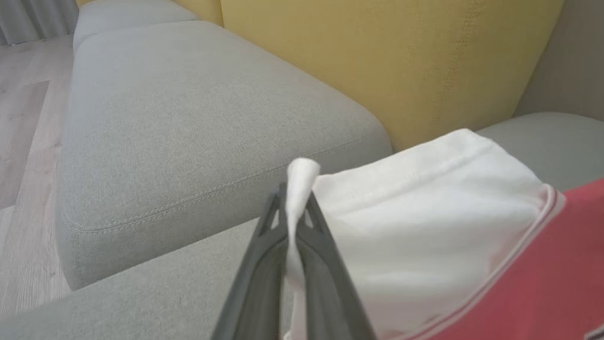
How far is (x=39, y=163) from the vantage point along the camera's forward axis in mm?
976

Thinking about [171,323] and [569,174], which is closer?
[171,323]

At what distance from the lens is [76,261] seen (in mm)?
343

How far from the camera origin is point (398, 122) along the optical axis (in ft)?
1.924

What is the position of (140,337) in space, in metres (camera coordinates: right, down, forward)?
(-0.119, 0.124, 0.205)

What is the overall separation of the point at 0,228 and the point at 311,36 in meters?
1.002

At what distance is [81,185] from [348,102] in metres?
0.473

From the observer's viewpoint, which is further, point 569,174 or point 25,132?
point 25,132

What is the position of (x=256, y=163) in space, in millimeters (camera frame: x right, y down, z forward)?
(-67, -10, 425)

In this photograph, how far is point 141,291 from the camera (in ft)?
0.800

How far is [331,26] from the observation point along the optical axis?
65.5cm

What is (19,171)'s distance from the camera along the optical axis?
93.7 cm

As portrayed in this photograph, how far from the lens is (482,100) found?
1.754 ft

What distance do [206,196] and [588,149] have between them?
1.752 feet

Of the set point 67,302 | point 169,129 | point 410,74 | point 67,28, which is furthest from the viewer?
point 67,28

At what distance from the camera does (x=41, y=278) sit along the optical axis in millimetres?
630

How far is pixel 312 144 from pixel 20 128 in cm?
145.0

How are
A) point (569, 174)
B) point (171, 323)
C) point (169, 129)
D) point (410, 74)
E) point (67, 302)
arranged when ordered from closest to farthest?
1. point (171, 323)
2. point (67, 302)
3. point (569, 174)
4. point (169, 129)
5. point (410, 74)

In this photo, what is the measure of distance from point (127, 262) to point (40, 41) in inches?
125.24

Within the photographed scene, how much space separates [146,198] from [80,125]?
0.267 m

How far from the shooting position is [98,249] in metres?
0.337

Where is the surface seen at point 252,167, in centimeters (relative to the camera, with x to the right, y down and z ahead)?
(-7.2, -0.3, 42.0)

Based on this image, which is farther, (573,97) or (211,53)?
(211,53)
